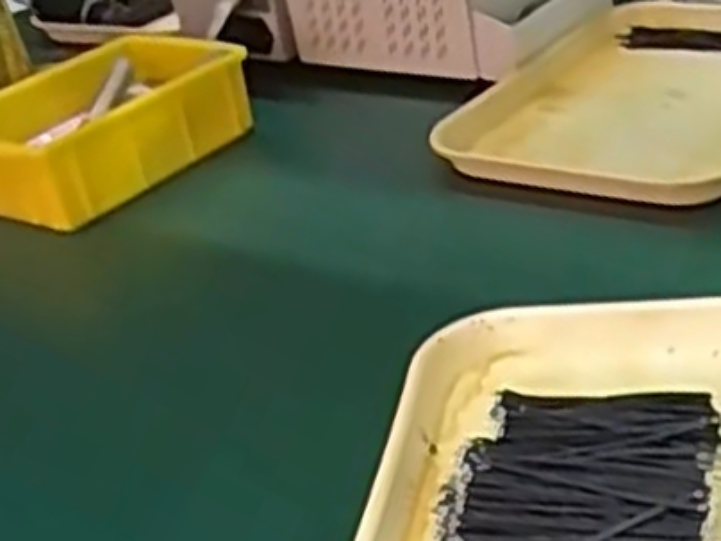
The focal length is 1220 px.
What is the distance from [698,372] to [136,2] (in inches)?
32.95

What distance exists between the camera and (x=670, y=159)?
771 mm

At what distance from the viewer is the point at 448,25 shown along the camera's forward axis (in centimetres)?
91.4

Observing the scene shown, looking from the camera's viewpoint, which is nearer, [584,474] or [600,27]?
[584,474]

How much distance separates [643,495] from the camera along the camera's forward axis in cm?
45.7

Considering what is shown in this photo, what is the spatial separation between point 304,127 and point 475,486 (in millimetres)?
507

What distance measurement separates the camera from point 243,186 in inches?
34.54

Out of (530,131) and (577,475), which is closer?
(577,475)

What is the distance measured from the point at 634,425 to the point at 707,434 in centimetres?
3.2

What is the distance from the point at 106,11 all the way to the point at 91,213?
0.425m

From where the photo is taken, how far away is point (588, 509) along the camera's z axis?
45.9cm

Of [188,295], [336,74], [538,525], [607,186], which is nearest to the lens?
[538,525]

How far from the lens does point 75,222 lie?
0.842m

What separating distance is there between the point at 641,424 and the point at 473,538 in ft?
0.306

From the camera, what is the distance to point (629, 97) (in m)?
0.853

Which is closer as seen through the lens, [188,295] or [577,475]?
[577,475]

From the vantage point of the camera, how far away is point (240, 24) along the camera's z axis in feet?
3.364

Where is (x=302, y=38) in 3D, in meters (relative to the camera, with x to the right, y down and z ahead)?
(-0.046, -0.192, 1.024)

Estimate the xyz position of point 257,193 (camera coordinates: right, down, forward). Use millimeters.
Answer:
(-69, -53, 864)

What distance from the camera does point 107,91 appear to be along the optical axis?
936 millimetres

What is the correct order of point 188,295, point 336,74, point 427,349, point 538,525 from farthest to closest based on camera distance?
point 336,74 → point 188,295 → point 427,349 → point 538,525

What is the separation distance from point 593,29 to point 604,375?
0.442 m

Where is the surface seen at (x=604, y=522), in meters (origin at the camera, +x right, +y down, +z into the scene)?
(0.093, 0.096, 0.453)
